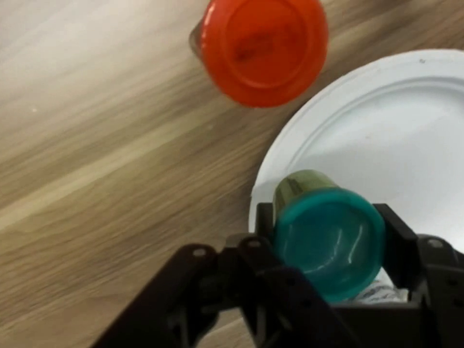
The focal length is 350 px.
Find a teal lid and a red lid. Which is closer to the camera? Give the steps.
Teal lid: pixel (328, 243), depth ≈ 15.7 cm
Red lid: pixel (264, 35), depth ≈ 11.8 cm
Compare the depths: 11.8 < 15.7
Closer: red lid
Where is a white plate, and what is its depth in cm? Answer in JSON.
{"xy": [423, 131], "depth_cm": 24.9}
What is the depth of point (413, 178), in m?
0.26
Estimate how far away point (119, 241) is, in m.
0.26
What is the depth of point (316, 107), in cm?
21.5
